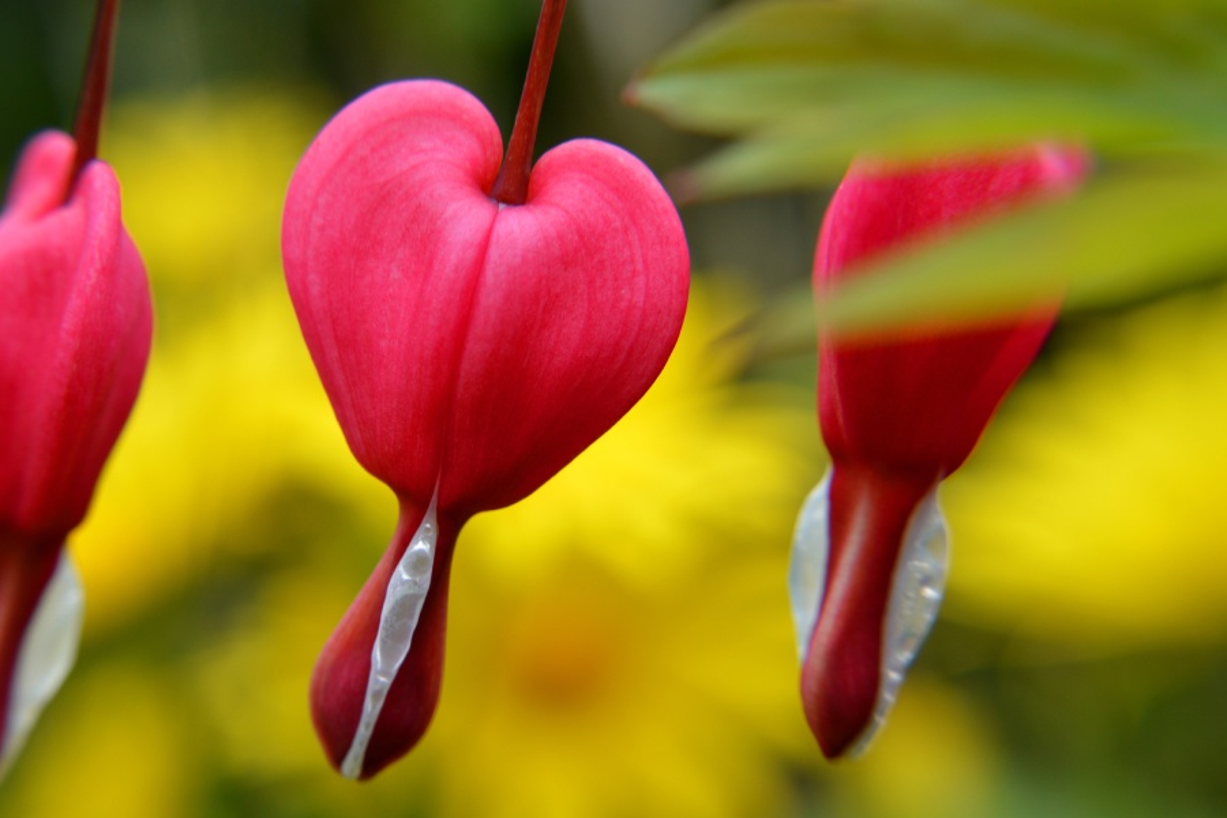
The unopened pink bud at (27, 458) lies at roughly 10.3 cm from the camera.
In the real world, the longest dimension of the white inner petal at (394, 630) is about 1.1 cm.
